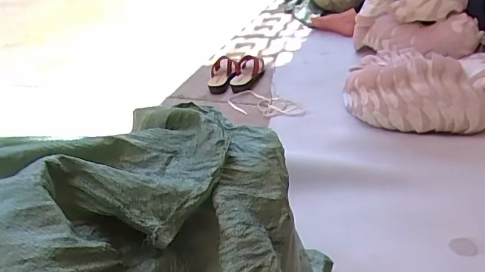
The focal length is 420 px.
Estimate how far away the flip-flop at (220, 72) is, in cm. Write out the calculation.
Edge pixels: (228, 57), (211, 94)
Actual size ≈ 14.7 cm
Size in pixels = √((228 − 211)² + (94 − 57)²) = 41 px
Depth = focal length × actual size / size in pixels = 420 × 14.7 / 41 = 150.6 cm
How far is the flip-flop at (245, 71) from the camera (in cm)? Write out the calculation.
Edge pixels: (262, 58), (232, 90)
Actual size ≈ 15.8 cm
Size in pixels = √((262 − 232)² + (90 − 58)²) = 44 px
Depth = focal length × actual size / size in pixels = 420 × 15.8 / 44 = 150.8 cm
